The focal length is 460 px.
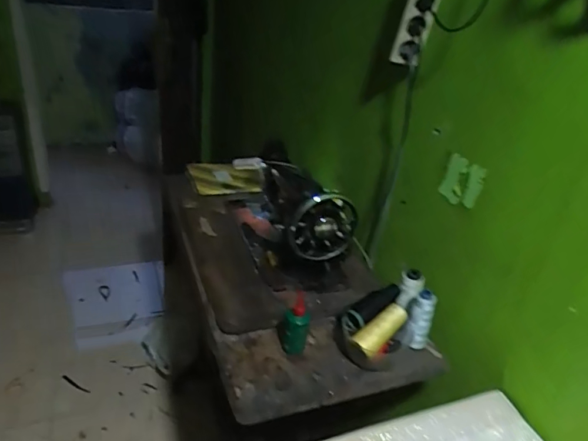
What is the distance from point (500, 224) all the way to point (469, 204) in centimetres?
7.0

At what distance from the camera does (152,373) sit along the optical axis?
5.398 ft

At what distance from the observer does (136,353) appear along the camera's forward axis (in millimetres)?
1716

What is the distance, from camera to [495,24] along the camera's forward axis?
70.9 centimetres

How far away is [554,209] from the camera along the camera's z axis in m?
0.647

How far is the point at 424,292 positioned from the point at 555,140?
318mm

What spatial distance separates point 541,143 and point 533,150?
20 millimetres

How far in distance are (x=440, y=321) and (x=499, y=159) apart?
1.120 ft

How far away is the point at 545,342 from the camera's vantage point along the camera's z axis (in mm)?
682

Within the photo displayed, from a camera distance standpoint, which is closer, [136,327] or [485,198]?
[485,198]

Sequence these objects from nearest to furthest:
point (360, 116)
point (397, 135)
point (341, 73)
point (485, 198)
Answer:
point (485, 198)
point (397, 135)
point (360, 116)
point (341, 73)

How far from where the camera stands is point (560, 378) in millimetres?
656

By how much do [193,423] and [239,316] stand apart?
0.813 metres

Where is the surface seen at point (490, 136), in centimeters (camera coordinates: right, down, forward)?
(31.7, -13.6, 74.7)

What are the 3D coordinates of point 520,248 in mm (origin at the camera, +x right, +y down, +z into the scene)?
(345, 43, 708)

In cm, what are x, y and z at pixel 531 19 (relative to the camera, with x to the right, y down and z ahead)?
(32.7, -27.7, 63.9)

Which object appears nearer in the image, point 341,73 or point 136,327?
point 341,73

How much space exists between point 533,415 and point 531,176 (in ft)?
1.184

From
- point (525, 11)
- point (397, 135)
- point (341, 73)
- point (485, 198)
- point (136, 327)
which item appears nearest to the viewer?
point (525, 11)

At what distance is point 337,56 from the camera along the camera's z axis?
124.8cm

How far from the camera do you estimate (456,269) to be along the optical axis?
855mm

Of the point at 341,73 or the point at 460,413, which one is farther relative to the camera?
the point at 341,73

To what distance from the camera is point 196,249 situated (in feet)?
3.276
